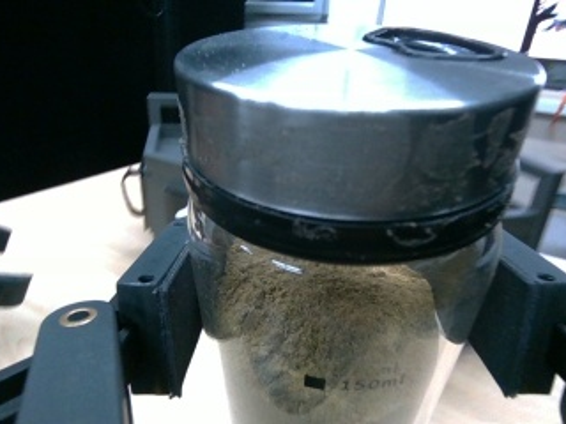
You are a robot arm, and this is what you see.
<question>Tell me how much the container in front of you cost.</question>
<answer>Can't tell from the photo.</answer>
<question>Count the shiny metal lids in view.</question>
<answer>There is one shiny metal lid.</answer>
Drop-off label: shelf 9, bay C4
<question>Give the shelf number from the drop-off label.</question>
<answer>The shelf number is 9.</answer>
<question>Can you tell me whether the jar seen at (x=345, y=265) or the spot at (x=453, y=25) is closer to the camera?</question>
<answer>jar seen at (x=345, y=265)</answer>
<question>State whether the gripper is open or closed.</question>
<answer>Open, around a jar.</answer>
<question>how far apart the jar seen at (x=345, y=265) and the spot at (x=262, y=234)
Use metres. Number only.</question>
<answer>0.013</answer>
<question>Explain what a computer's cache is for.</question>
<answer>A cache keeps often-used data close at hand so it can be fetched faster.</answer>
